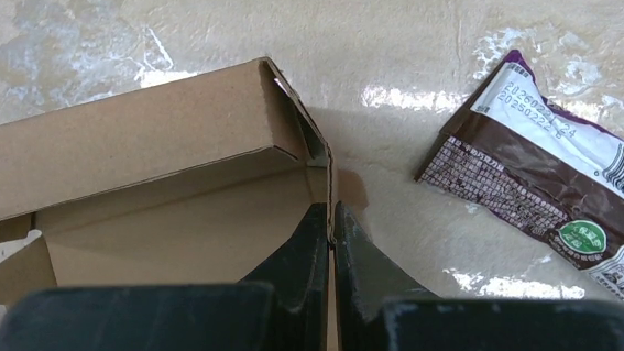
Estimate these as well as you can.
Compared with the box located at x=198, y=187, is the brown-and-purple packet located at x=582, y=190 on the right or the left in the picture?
right
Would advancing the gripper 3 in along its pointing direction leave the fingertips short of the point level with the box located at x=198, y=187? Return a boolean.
false
